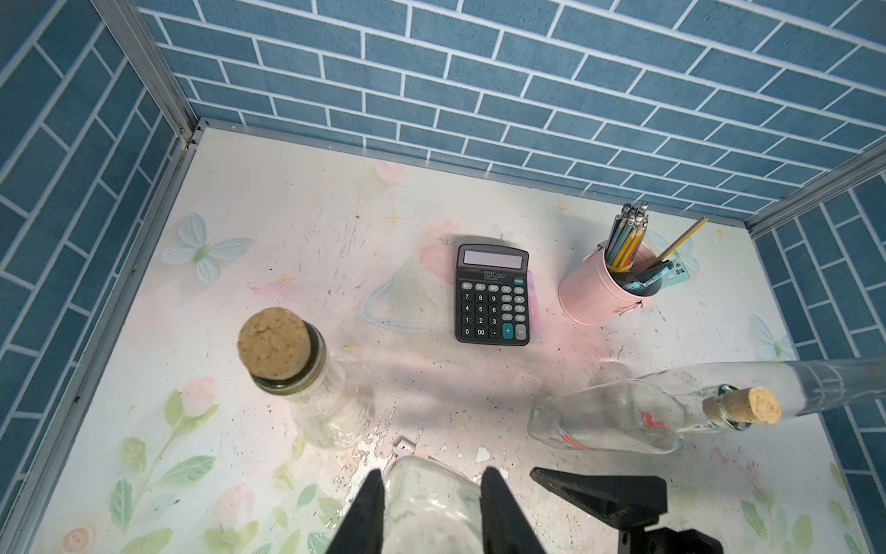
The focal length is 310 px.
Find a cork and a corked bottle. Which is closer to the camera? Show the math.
Cork: pixel (275, 341), depth: about 10.4 cm
Corked bottle: pixel (623, 414), depth: about 28.3 cm
Depths: 10.4 < 28.3
Answer: cork
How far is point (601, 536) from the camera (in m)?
0.41
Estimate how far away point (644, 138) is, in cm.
53.1
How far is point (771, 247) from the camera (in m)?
0.66
